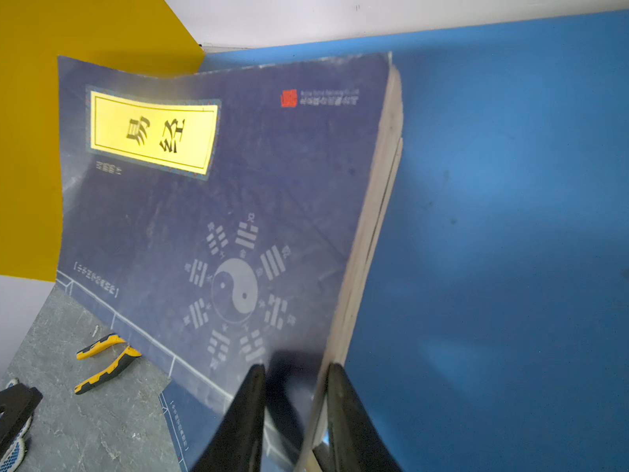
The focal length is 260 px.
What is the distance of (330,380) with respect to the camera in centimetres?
8.8

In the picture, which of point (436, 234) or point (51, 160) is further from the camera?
point (51, 160)

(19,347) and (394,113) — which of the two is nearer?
(394,113)

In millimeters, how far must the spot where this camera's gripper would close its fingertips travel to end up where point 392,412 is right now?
45

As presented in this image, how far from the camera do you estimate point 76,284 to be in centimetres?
14.8

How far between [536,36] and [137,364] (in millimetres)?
463

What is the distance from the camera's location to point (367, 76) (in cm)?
8.4

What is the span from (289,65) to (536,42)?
0.119 meters

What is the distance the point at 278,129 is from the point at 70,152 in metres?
0.141

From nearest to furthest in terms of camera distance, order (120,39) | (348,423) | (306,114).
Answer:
(348,423)
(306,114)
(120,39)

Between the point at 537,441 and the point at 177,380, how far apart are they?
0.437 feet

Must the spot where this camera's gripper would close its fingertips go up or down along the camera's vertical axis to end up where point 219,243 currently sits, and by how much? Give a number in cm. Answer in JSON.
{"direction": "up", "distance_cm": 4.5}

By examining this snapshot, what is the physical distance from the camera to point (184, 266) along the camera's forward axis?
0.380 ft

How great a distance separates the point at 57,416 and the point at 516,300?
0.557 meters

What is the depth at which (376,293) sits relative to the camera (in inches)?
4.83

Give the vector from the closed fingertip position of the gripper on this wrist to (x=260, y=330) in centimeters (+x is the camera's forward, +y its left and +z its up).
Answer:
(0.1, 1.1, 1.5)

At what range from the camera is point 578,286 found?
10.1 cm

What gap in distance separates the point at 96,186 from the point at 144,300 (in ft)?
0.236

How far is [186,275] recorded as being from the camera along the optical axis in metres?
0.115

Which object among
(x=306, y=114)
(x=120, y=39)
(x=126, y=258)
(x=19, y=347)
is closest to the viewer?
(x=306, y=114)

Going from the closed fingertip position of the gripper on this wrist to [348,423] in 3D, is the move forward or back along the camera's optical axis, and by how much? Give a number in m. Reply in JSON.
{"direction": "back", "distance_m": 0.025}

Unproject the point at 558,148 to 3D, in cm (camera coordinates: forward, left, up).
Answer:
(11.3, -9.7, 3.3)

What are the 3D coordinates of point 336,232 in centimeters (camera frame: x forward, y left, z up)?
(8.8, -0.7, 0.1)

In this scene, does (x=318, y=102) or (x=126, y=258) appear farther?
(x=126, y=258)

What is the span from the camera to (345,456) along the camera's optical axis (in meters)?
0.066

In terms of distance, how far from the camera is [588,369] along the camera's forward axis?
0.311 ft

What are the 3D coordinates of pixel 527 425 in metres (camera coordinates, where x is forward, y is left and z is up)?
(0.096, -0.070, -0.059)
